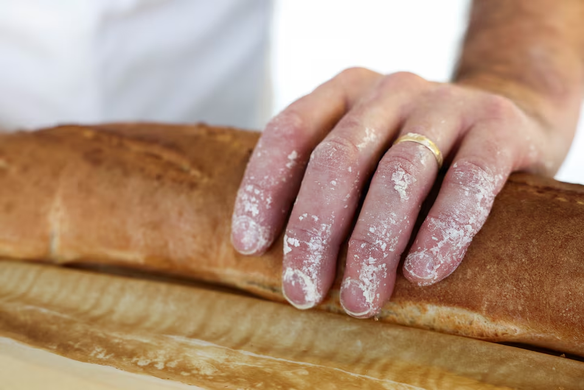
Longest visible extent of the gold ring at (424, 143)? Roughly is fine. 20 mm
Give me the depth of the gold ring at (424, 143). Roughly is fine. 344 mm
